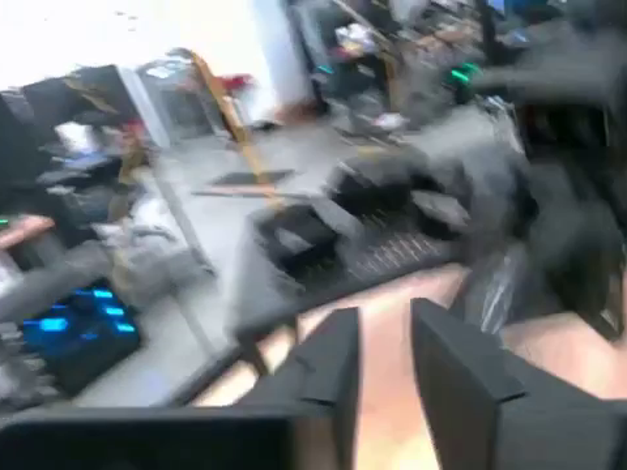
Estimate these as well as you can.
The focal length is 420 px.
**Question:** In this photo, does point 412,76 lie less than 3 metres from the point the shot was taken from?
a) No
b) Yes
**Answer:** a

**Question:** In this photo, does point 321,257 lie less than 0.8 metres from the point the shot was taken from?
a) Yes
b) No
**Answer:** a

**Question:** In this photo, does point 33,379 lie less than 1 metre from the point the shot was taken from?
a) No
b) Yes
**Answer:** a

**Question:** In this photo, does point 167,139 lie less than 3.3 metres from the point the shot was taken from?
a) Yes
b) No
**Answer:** b

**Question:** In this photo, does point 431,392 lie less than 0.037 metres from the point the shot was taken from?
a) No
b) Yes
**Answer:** a

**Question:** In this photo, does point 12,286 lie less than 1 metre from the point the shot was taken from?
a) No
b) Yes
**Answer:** a

